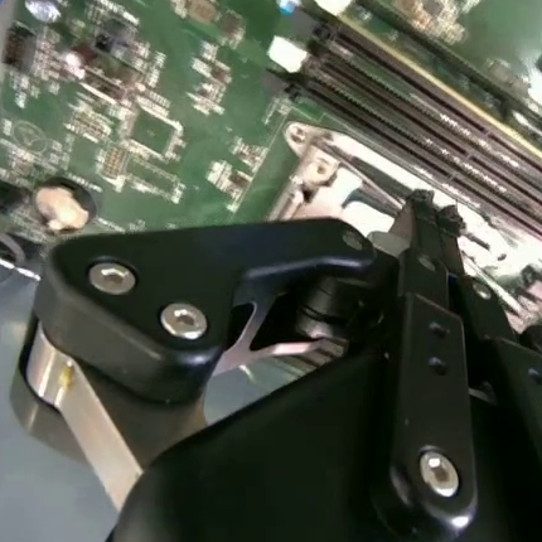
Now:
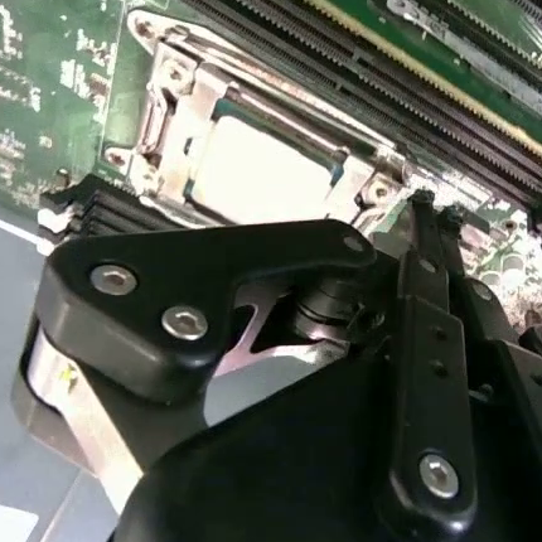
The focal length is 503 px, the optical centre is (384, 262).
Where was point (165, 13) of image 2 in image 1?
[318, 124]
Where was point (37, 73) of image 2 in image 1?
[187, 172]
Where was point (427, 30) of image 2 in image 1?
[541, 136]
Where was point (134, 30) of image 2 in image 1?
[288, 137]
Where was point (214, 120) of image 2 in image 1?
[343, 206]
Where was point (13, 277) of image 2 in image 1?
hidden
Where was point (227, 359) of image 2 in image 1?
on the gripper
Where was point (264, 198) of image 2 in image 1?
hidden
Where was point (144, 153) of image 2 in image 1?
hidden
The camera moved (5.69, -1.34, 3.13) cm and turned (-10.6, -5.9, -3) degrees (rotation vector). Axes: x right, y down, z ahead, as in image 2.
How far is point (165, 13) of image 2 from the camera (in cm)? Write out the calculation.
In image 1: (318, 124)
Lens distortion: small
With the camera's turn undone = (318, 124) rotated by (10.6, 5.9, 3) degrees = (378, 17)
Shift in x = 378 − 165 = 213 px
Pixels from centre = 378 − 384 = -6 px
Depth = (focal length × move right − pixels from centre × move ahead) / shift = (503 × 5.69 − (-6) × 3.13) / 213 = (2862.07 − (-18.78)) / 213 = 2880.85 / 213 = 13.5 cm
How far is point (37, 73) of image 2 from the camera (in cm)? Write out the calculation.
In image 1: (187, 172)
Lens distortion: too large to triangulate
Estimated depth ≈ 15.6 cm
